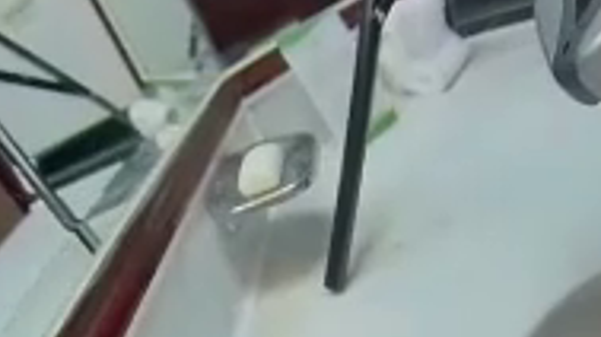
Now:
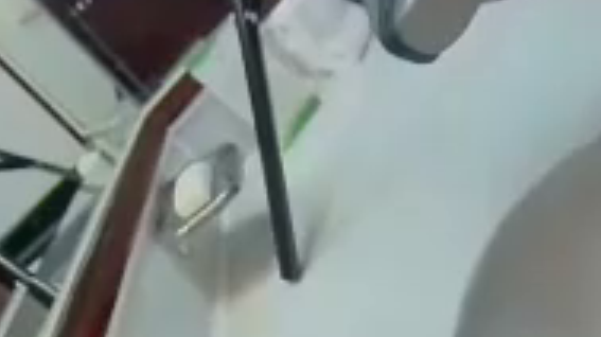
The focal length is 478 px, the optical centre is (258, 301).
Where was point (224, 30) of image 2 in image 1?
[325, 18]
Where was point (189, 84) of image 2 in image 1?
[275, 61]
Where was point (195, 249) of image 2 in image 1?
[241, 230]
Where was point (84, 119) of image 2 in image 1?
[149, 64]
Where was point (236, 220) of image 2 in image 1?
[285, 213]
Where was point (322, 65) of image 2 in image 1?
[406, 84]
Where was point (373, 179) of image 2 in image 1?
[440, 213]
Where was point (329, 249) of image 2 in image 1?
[378, 269]
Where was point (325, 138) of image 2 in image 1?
[395, 157]
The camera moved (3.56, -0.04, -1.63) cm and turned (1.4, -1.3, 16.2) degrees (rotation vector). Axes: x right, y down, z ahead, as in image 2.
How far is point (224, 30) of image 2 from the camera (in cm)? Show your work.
Same point in image 1: (325, 18)
Lens distortion: too large to triangulate
Depth by eye ≈ 51.1 cm
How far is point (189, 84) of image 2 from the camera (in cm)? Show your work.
Same point in image 1: (275, 61)
Lens distortion: too large to triangulate
Depth by eye ≈ 49.7 cm
